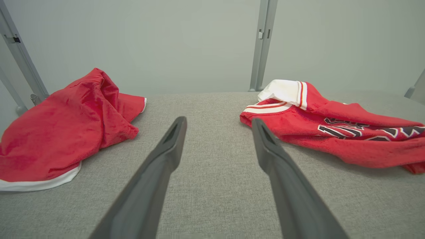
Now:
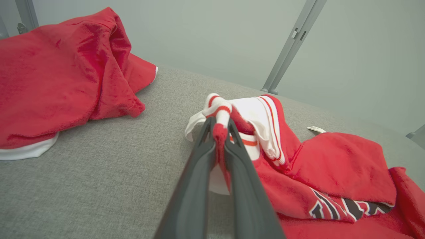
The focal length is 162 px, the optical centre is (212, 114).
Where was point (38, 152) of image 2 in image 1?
[70, 178]
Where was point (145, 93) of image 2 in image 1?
[139, 120]
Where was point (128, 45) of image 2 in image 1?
[116, 89]
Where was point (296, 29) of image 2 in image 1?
[260, 30]
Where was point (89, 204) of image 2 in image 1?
[109, 202]
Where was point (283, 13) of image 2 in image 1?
[243, 21]
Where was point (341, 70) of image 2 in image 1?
[315, 51]
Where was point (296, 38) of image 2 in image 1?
[263, 37]
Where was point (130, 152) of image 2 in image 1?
[133, 163]
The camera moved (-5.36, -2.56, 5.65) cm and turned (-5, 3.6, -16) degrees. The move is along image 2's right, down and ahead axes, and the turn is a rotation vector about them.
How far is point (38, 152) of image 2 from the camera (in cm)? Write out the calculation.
Match in image 1: (70, 178)
Lens distortion: too large to triangulate
Depth by eye ≈ 14.4 cm
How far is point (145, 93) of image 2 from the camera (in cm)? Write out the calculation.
Match in image 1: (139, 120)
Lens distortion: small
With the camera's turn undone = (139, 120) rotated by (5, -3.6, 16) degrees = (129, 83)
Parallax in x = 129 - 145 = -16 px
Pixels from centre = 129 - 212 = -83 px
Depth = (focal length · move right - pixels from centre · move ahead) / parallax = (162 · (-5.36) - (-83) · 5.65) / (-16) = (-868.32 - (-468.95)) / (-16) = -399.37 / (-16) = 25.0 cm
